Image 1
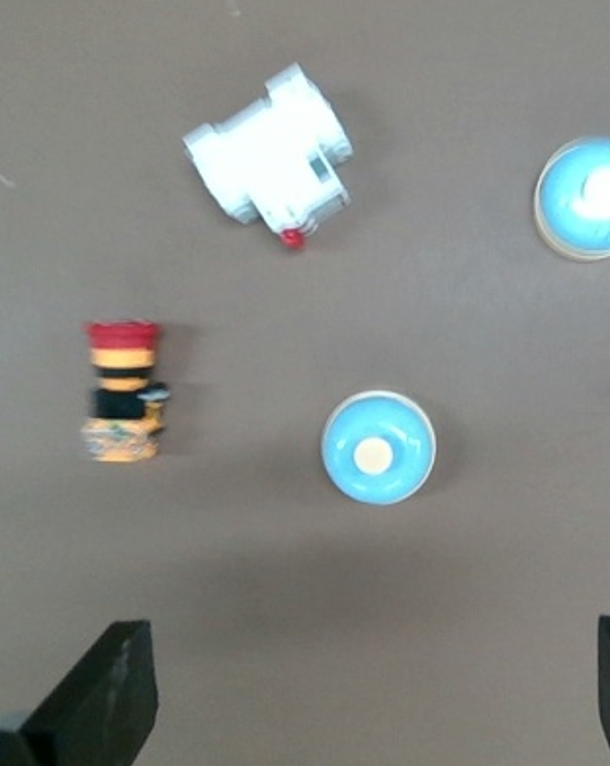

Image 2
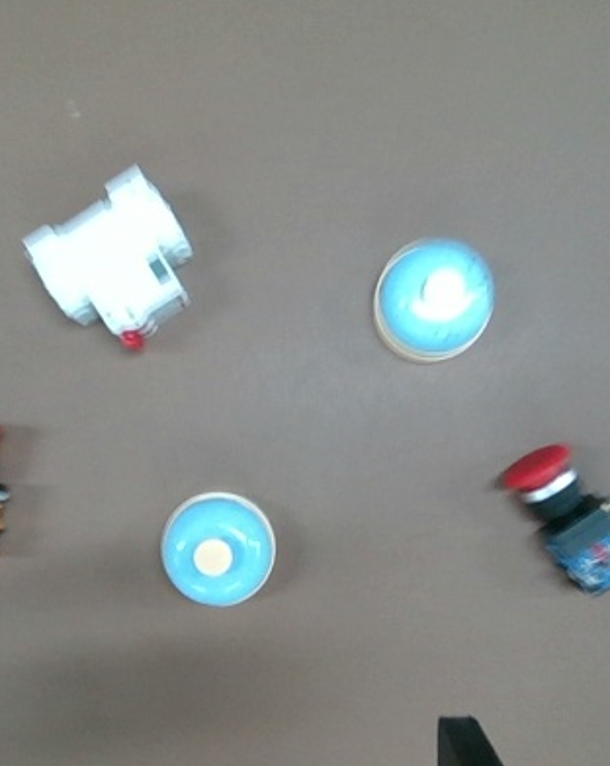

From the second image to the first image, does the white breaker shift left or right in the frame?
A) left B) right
B) right
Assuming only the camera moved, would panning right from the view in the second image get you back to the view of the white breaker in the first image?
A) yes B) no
B) no
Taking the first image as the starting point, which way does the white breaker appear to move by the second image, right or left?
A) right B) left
B) left
